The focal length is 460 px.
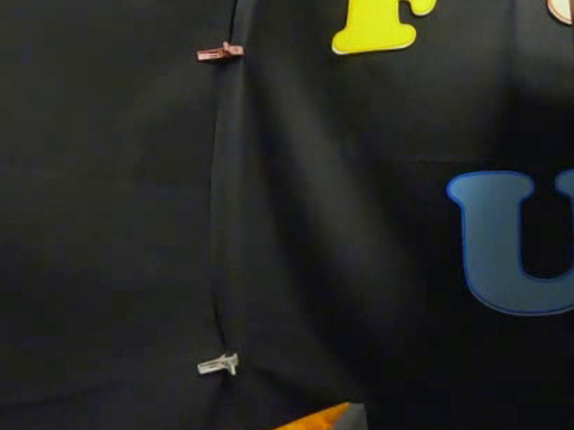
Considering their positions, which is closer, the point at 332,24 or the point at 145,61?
the point at 145,61

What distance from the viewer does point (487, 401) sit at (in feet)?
2.685

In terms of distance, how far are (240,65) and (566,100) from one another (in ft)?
2.241

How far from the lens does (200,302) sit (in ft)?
2.885

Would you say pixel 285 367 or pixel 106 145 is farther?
pixel 285 367

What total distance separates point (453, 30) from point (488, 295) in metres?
0.622

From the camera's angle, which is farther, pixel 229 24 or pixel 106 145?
pixel 229 24

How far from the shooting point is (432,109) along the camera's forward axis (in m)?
0.829

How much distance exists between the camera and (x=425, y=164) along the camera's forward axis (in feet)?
2.761

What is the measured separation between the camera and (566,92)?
706 mm

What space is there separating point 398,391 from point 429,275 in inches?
12.05

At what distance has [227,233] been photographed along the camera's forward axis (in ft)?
3.015

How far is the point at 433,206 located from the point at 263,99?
17.18 inches

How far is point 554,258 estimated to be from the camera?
743 millimetres

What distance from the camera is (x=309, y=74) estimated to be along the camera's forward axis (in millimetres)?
912

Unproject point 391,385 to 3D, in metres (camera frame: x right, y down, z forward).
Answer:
(0.196, 0.419, 0.896)

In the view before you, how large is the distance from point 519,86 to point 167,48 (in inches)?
27.44

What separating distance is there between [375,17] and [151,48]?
0.467m

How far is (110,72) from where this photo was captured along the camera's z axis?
0.704 m

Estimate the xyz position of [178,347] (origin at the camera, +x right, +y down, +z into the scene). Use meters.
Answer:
(-0.224, 0.274, 0.814)

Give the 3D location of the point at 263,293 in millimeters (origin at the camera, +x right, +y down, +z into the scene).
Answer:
(-57, 182, 933)
